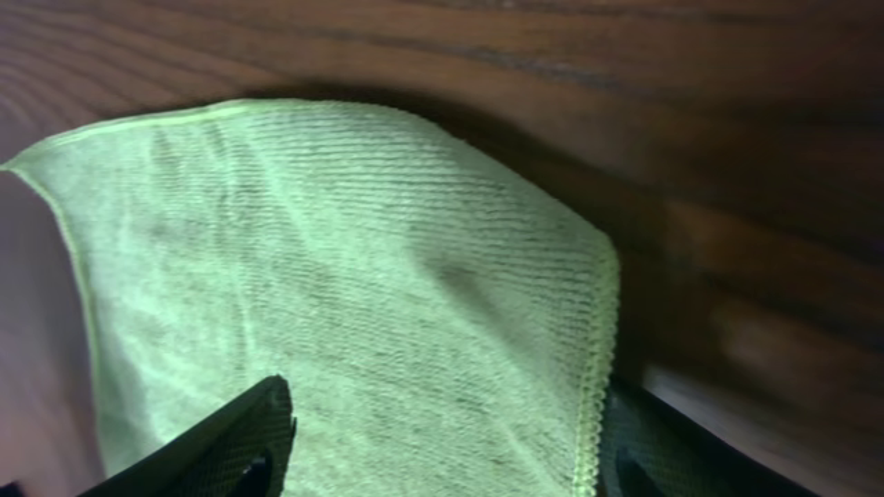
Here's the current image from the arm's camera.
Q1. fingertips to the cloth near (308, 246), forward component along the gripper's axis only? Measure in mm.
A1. 71

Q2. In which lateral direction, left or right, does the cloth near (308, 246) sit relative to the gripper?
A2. left

